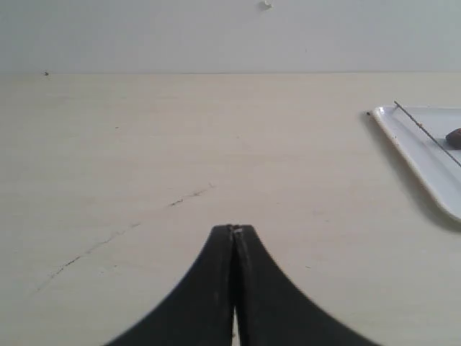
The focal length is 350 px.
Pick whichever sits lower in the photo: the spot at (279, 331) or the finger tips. the spot at (279, 331)
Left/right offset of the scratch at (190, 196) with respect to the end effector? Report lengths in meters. left: 0.044
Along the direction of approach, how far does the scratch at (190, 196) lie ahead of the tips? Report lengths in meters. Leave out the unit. 0.248
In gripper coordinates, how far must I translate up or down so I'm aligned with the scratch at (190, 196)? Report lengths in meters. down: 0.105
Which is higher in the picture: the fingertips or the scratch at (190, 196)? the scratch at (190, 196)
